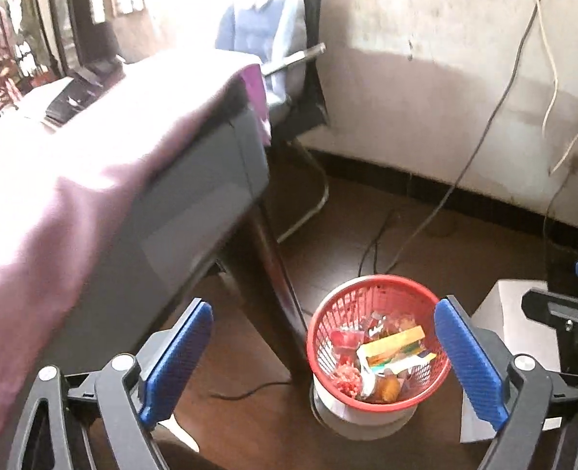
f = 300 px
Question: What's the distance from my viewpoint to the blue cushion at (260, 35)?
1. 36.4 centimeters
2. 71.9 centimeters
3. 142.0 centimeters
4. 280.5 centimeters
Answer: 2. 71.9 centimeters

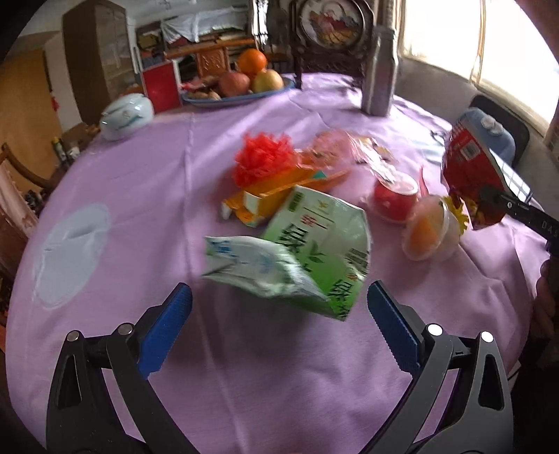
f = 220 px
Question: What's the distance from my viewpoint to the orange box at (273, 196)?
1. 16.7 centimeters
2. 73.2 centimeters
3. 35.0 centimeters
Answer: 1. 16.7 centimeters

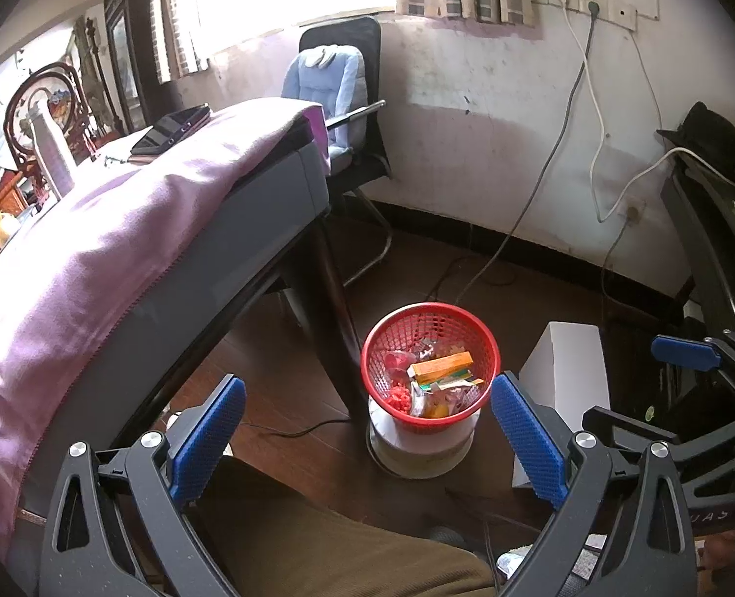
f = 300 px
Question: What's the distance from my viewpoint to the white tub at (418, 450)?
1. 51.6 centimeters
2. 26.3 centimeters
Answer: 1. 51.6 centimeters

